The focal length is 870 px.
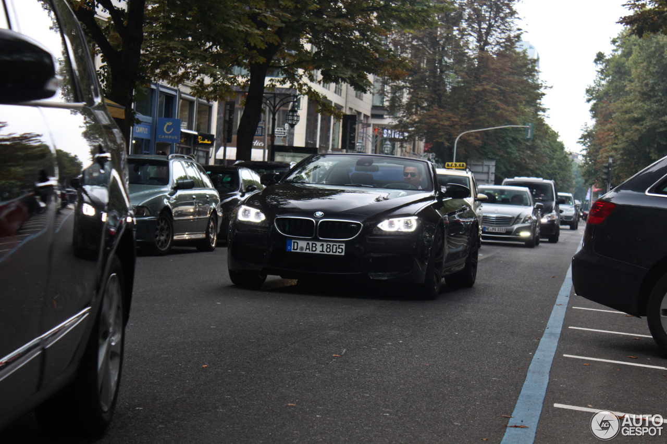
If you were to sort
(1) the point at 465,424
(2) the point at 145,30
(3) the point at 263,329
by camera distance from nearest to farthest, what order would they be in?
(1) the point at 465,424 < (3) the point at 263,329 < (2) the point at 145,30

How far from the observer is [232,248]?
8758mm

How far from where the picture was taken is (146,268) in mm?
11188

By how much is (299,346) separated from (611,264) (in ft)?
8.11

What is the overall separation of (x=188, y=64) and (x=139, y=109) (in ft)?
27.0

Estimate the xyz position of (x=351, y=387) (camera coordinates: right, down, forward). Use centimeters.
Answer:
(10, 89, 471)

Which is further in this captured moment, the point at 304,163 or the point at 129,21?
the point at 129,21

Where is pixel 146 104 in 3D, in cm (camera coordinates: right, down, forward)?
(-731, -459, 3419)

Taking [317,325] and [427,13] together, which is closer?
[317,325]

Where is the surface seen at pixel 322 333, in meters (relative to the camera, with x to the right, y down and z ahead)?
(-0.08, 0.82, 6.39)

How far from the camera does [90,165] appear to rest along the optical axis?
3.30 meters

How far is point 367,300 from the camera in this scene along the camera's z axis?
852 cm

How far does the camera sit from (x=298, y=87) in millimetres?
29859

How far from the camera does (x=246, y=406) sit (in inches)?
165

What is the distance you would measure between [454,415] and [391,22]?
75.5ft

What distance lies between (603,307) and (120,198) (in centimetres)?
703

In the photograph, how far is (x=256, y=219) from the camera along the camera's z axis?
8547 mm

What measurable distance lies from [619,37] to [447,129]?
13395mm

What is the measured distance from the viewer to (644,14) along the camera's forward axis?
23.7 metres

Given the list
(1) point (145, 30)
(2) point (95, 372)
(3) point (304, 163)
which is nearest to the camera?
(2) point (95, 372)

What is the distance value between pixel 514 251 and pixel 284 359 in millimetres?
16307

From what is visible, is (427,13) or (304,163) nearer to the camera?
(304,163)

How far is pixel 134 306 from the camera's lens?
24.5 feet
